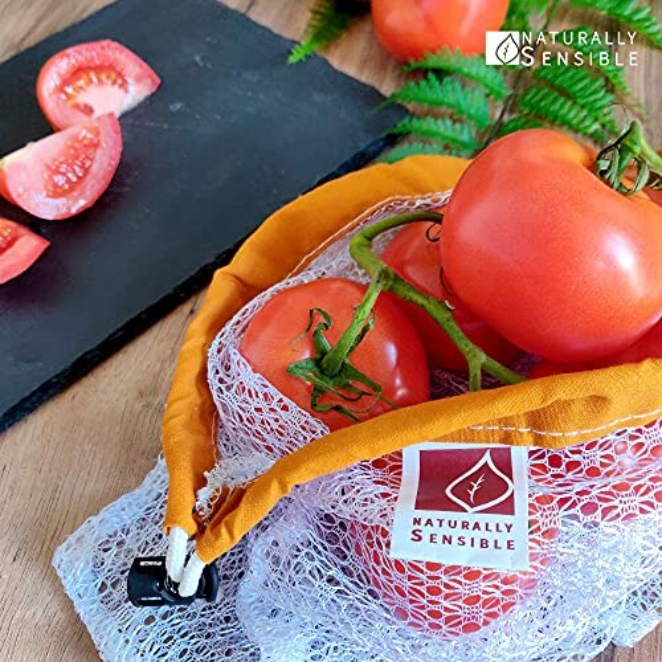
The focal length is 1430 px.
Please determine whether the green tomato stem at (424, 299) is closer to the camera than pixel (73, 416). Answer yes or no. Answer: yes
Which has the lower depth value, the tomato slice at (93, 82) or the tomato on the vine at (446, 581)? Answer: The tomato on the vine is closest.
Is the fabric label tag less than 100 cm out from the lens? Answer yes or no. Answer: yes
